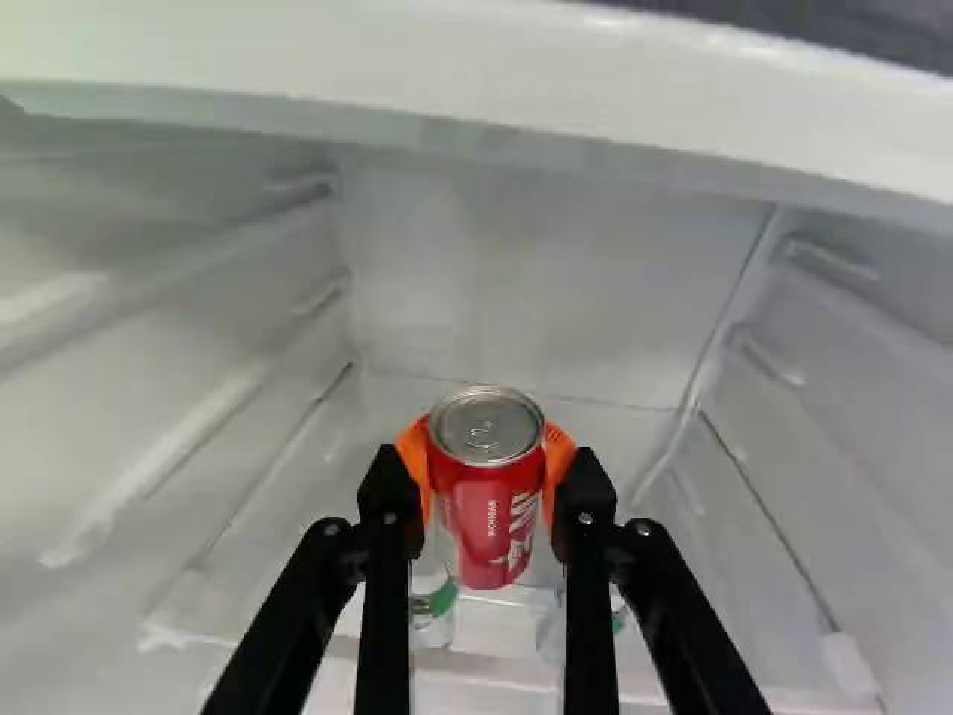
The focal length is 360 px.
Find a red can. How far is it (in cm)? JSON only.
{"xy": [484, 431], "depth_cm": 17.4}
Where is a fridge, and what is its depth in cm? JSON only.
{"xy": [292, 219], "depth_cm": 24.8}
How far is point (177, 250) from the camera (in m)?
0.165
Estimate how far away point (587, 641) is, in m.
0.089
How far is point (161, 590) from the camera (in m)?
0.181
